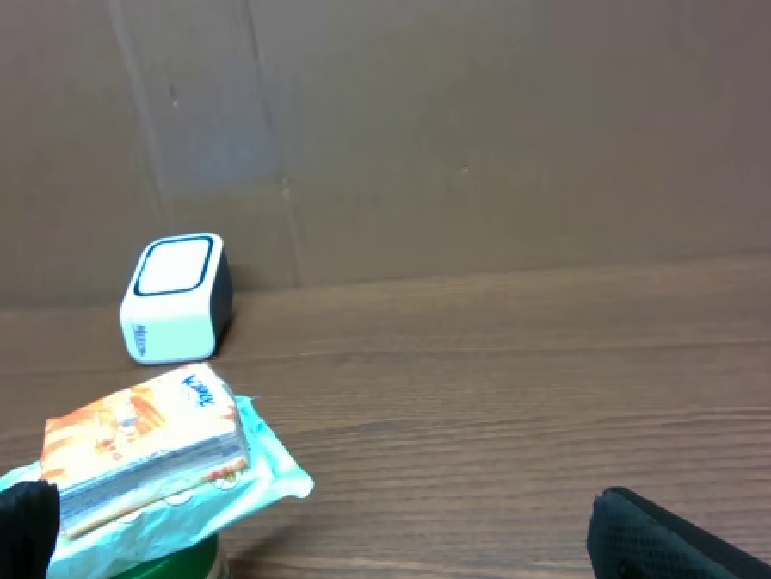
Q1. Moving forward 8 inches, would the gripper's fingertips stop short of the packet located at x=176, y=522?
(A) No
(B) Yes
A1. (A) No

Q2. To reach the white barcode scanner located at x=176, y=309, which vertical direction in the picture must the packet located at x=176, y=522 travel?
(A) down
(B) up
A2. (B) up

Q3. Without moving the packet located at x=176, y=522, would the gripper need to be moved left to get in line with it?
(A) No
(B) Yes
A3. (B) Yes

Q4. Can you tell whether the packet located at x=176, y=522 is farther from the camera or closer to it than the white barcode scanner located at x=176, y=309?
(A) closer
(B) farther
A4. (A) closer

